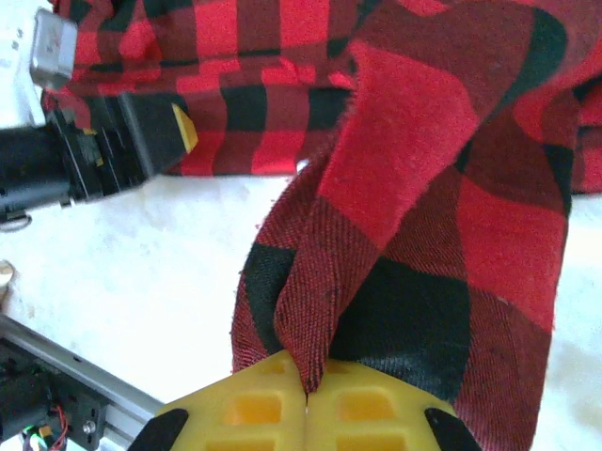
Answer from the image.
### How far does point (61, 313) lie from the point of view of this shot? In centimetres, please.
Approximately 43.5 cm.

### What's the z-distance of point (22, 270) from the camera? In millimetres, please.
Approximately 456 mm.

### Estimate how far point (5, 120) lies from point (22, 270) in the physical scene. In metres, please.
Approximately 0.182 m.

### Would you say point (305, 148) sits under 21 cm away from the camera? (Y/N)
N.

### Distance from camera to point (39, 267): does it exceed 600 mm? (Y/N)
N.

